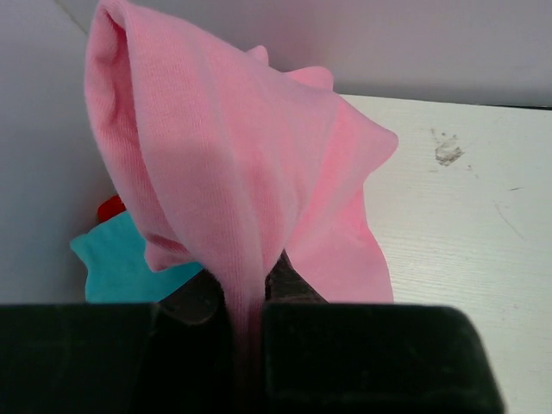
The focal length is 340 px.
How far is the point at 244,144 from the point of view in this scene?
0.114 metres

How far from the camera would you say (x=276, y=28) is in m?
0.259

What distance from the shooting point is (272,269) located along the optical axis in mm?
108

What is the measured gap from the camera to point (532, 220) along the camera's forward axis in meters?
0.310

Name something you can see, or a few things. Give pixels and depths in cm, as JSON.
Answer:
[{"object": "pink cloth", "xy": [234, 172], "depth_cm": 9.9}]

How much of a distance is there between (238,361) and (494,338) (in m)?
0.310

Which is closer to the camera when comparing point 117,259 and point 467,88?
point 117,259

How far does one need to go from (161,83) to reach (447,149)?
307 mm

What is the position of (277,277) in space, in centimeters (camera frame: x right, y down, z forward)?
(0.2, 2.0, 10.1)

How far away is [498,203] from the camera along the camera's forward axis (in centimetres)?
31.5

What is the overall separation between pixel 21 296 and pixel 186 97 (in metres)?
0.228

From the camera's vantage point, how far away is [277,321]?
0.034m

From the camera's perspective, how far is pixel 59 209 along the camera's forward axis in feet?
0.890

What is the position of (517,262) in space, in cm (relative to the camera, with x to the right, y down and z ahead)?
(22.7, 4.8, 30.6)

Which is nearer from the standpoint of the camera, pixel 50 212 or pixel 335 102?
pixel 335 102

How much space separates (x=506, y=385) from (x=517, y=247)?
12.0 centimetres

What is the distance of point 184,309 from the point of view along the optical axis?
0.076 meters
